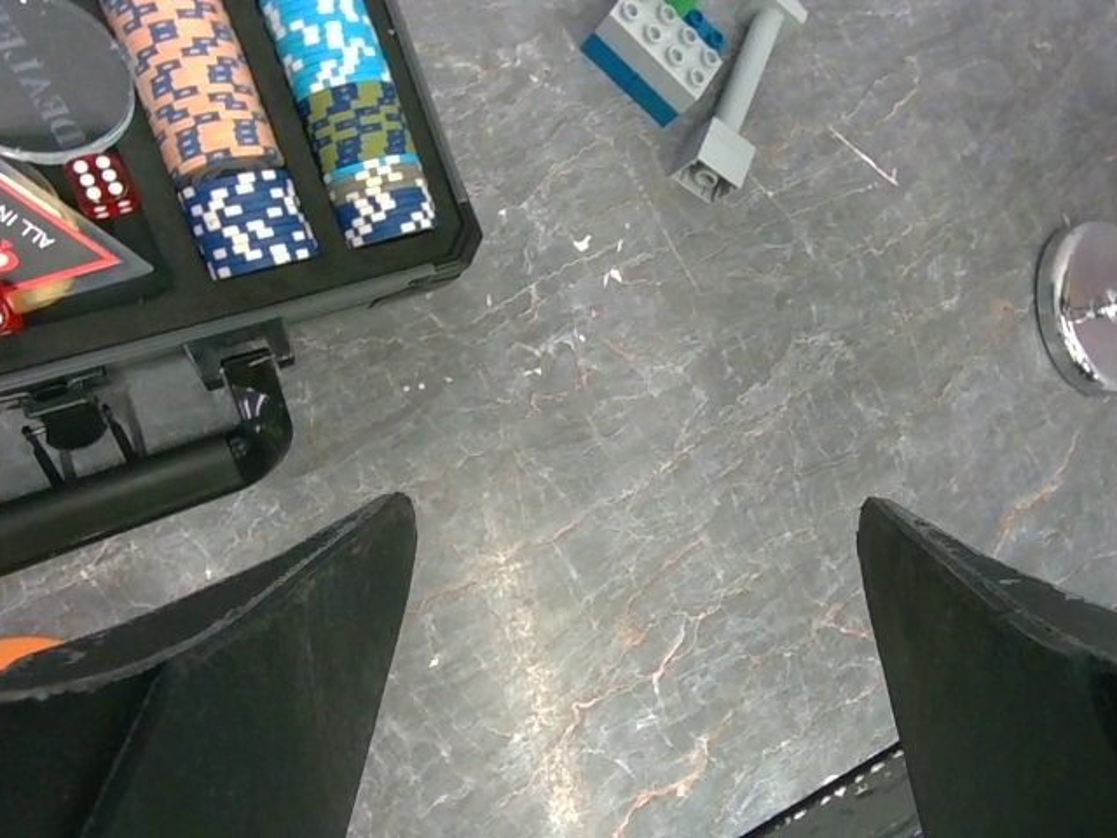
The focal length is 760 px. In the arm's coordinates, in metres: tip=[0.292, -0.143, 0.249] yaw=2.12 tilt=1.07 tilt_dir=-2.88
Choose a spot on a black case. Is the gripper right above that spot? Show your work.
Black case: at (166, 313)
Going straight down, the gripper lands at: (411, 515)
Gap right in the image ≈ -0.099 m
Gap up in the image ≈ 0.074 m
Image right, in the arm's axes = (cos(yaw), sin(yaw)) = (cos(2.12), sin(2.12)) = (-0.522, 0.853)
Image up, in the arm's axes = (-sin(yaw), cos(yaw)) = (-0.853, -0.522)
Move = gap right · image right + gap up · image up = -0.099 · (-0.522, 0.853) + 0.074 · (-0.853, -0.522) = (-0.011, -0.123) m
New position = tip + move = (0.292, -0.143) + (-0.011, -0.123) = (0.281, -0.266) m
Distance to move = √((-0.011)² + (-0.123)²) = 0.123 m
Lined up (within 0.02 m)? 0.123 ≥ 0.02, so no
